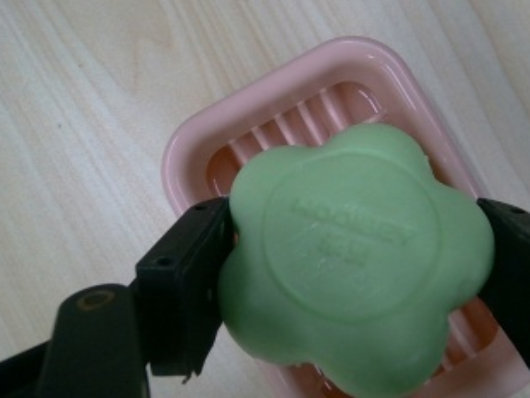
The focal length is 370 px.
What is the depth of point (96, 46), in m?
0.148
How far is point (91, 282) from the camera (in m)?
0.147
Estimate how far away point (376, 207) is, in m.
0.073
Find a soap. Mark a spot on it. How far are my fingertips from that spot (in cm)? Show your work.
Where the fingertips would meet: at (345, 214), depth: about 11.2 cm
Soap: at (359, 257), depth: about 7.2 cm
Ahead = object depth - fingertip depth = 7.2 - 11.2 = -4.0 cm
Right of the fingertips: about 0.0 cm
Down from the fingertips: about 0.6 cm
Distance = sqrt(ahead^2 + right^2 + down^2) = sqrt((-4.0)^2 + 0.0^2 + 0.6^2) = 4.0 cm
